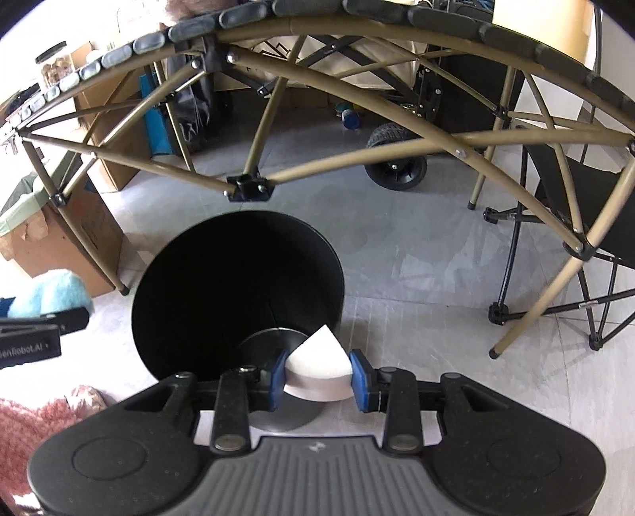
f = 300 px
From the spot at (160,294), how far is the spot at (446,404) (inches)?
12.6

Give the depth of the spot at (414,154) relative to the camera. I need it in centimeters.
23.2

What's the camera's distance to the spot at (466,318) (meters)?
0.542

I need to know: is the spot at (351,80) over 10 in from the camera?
yep

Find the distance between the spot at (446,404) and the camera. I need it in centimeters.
7.3

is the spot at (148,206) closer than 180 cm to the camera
yep

